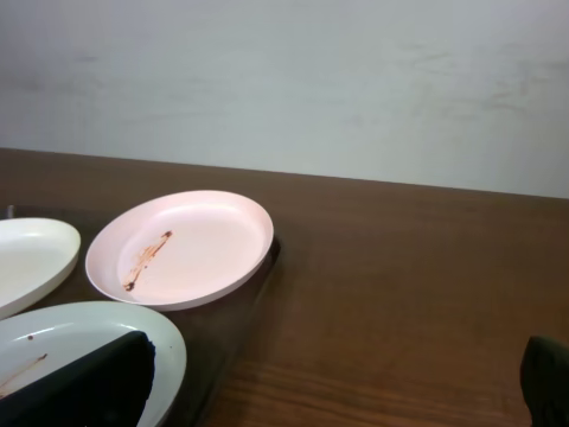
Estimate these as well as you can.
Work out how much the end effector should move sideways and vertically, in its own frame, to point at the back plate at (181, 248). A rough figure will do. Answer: Move the gripper 17 cm left and 14 cm down.
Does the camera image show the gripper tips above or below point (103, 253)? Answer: The gripper tips appear below point (103, 253) in the camera image.
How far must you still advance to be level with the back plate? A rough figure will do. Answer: About 30 cm, forward only.
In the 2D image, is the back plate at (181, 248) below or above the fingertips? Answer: In the 2D image, the back plate at (181, 248) is above the fingertips.
